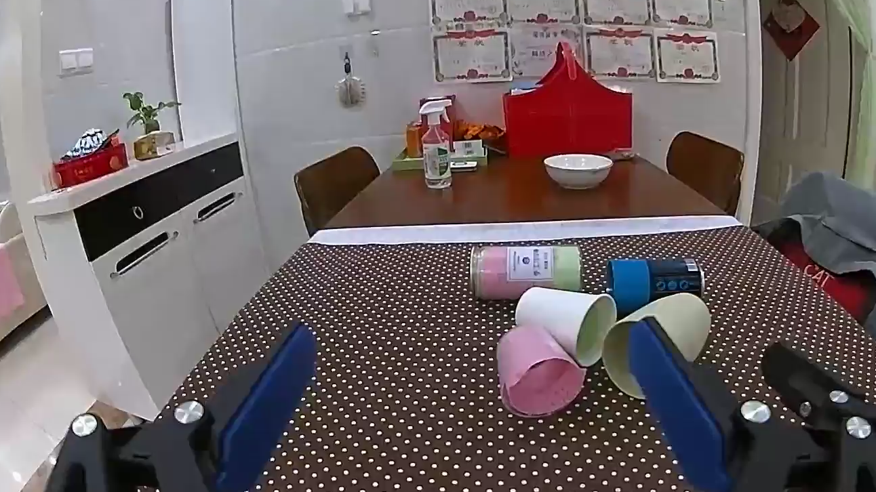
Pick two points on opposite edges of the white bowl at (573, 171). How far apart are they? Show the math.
Physical span ~ 14.8 cm
Opposite edges: (546, 171), (609, 171)
Apparent span = 609 - 546 = 63 px
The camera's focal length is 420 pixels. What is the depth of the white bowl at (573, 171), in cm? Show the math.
Distance from the camera = focal length * physical span / apparent span = 420 * 14.8 / 63 = 98.7 cm
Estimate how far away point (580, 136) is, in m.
1.287
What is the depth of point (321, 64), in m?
1.447
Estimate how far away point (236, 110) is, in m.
1.498
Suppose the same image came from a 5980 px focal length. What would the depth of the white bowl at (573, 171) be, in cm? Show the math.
Distance from the camera = focal length * physical span / apparent span = 5980 * 14.8 / 63 = 1404.8 cm
